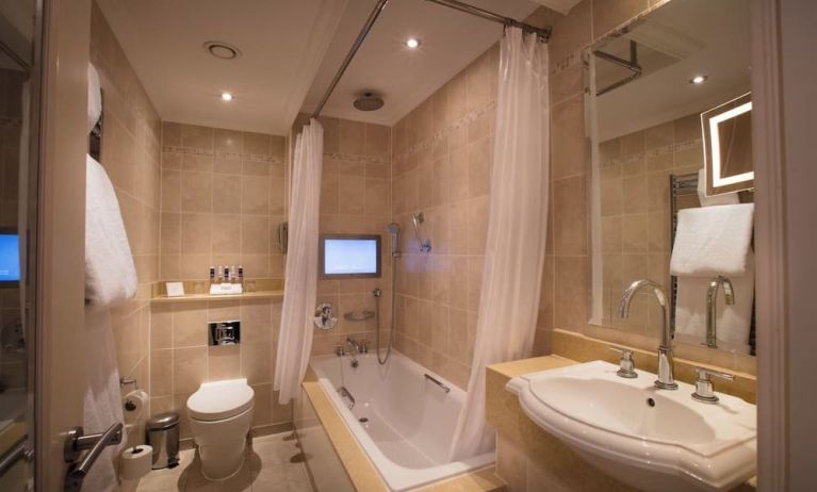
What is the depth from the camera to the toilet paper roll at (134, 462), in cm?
173.0
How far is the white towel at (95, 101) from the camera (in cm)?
109.4
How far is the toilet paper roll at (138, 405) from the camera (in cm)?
176.2
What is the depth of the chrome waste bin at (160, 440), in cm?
227.3
